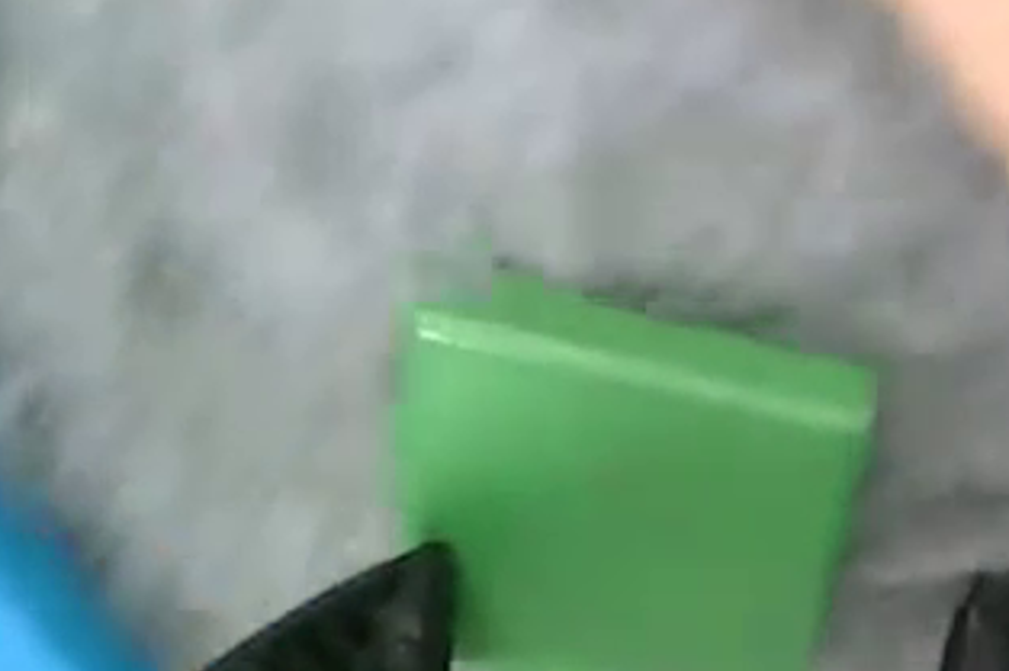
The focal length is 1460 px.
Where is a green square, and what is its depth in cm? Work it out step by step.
Position in the image: (641, 483)
Endpoints: (398, 448), (836, 564)
Span in pixels = √((836 − 398)² + (564 − 448)²) = 453 px
True span ≈ 3.5 cm
Distance = focal length × true span / span in pixels = 1460 × 3.5 / 453 = 11.3 cm
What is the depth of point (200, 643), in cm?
13.5
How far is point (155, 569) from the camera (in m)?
0.130
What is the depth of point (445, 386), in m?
0.109
